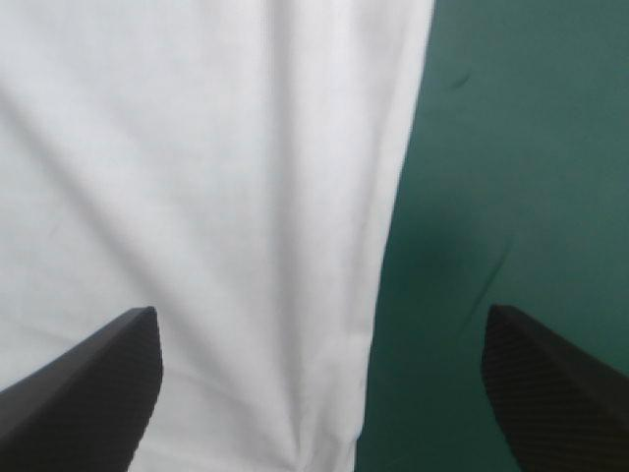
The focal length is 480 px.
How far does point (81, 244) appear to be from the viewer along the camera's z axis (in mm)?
209

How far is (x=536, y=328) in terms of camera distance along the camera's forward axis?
104 mm

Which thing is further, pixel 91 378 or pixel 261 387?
pixel 261 387

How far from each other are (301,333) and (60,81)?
5.67 inches

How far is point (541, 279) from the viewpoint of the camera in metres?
0.197

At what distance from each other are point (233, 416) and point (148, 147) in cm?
12.2

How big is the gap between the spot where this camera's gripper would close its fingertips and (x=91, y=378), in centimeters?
5.3

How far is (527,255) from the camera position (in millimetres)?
196

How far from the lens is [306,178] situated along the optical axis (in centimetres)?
19.6

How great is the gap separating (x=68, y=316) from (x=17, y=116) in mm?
88

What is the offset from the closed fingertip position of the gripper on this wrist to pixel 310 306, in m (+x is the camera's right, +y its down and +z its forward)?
(-0.003, 0.007, 0.083)

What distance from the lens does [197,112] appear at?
19.7 cm

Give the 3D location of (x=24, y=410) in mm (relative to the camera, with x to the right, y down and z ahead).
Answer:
(-45, 30, 75)

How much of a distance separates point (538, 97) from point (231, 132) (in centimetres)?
12.0

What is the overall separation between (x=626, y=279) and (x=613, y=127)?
0.060 m

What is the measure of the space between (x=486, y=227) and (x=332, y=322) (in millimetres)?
74

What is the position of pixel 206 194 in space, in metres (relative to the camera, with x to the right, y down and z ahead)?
(-0.045, -0.008, 0.203)

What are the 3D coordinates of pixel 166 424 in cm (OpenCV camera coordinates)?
(-6.6, 9.5, 21.9)

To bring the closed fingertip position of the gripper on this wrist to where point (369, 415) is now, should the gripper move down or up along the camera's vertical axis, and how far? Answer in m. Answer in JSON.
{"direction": "down", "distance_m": 0.056}

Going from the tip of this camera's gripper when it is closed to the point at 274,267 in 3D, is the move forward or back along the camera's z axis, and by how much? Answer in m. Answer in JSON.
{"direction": "forward", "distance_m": 0.083}

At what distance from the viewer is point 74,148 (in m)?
0.202

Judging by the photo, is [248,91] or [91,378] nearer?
[91,378]

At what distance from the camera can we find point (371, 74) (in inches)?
7.46

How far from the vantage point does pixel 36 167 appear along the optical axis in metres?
0.207
